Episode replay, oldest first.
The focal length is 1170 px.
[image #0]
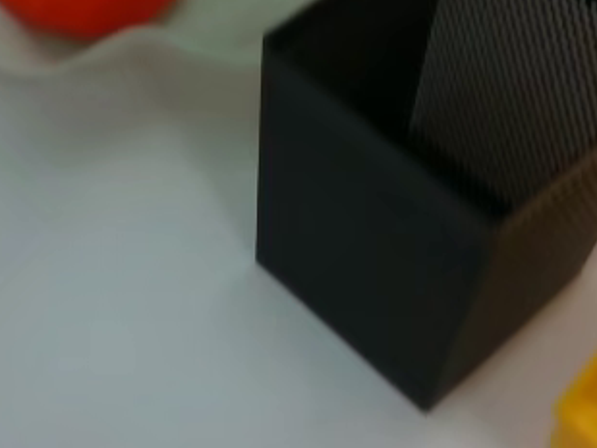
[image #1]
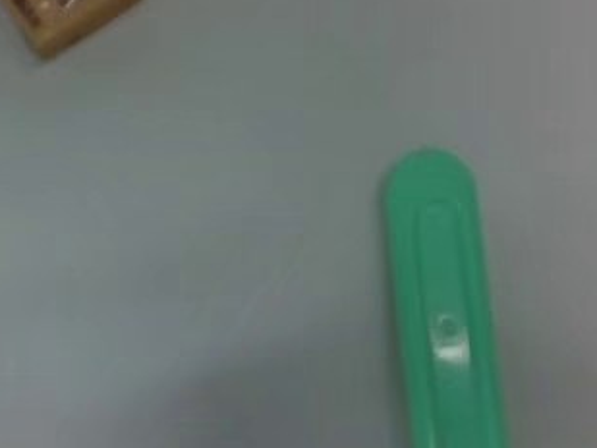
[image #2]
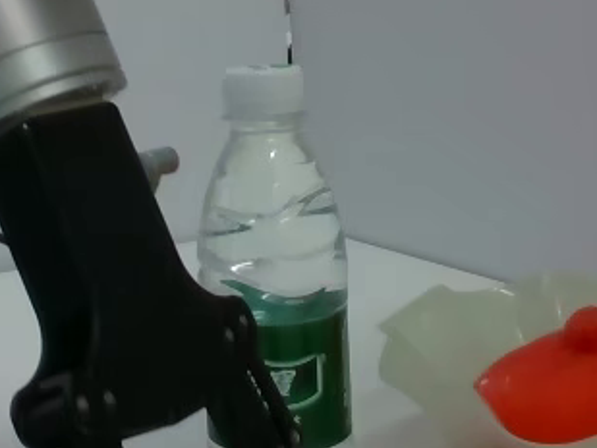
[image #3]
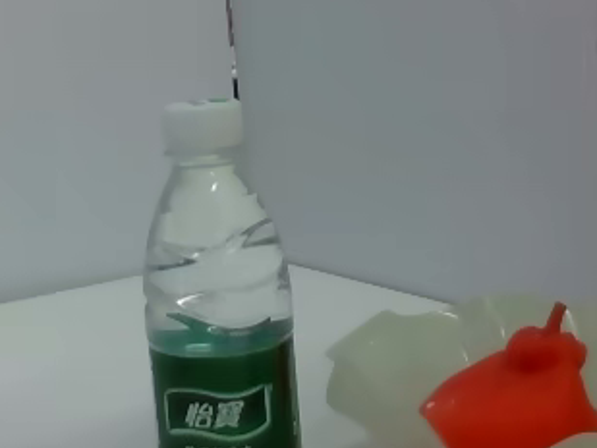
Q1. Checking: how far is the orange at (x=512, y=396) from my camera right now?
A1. around 0.478m

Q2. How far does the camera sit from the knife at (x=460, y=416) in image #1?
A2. around 0.196m

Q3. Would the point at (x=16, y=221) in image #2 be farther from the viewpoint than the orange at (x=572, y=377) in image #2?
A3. no

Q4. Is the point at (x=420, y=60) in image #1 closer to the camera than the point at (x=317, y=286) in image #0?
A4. yes

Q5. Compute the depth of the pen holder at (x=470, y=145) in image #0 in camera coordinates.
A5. around 0.369m

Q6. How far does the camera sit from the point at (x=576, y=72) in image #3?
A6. around 0.708m

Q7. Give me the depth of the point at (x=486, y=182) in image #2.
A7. around 0.833m

